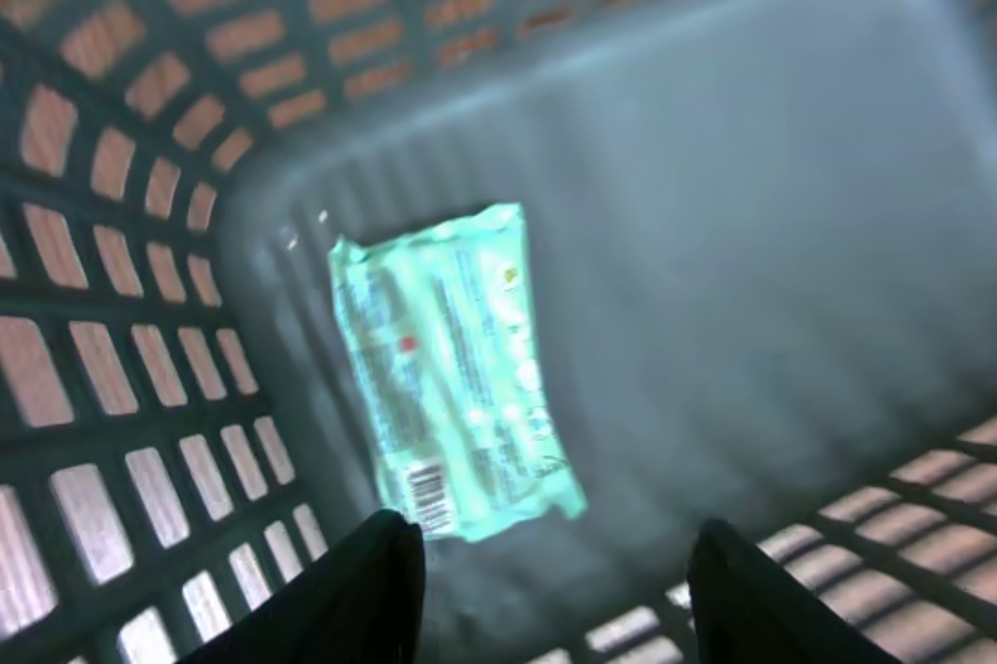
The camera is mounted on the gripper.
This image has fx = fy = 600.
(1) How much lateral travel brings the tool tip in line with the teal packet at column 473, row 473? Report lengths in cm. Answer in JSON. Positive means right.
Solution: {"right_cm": -3.0}
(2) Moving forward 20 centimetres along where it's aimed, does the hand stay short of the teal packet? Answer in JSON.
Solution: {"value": false}
